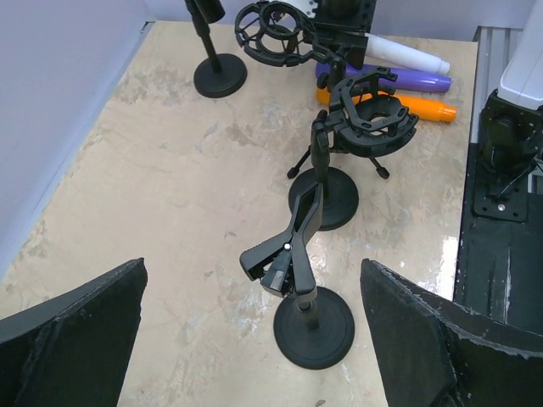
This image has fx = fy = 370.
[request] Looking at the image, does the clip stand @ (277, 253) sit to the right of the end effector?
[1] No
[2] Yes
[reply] 2
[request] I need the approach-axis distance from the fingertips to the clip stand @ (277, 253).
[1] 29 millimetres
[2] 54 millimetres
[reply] 2
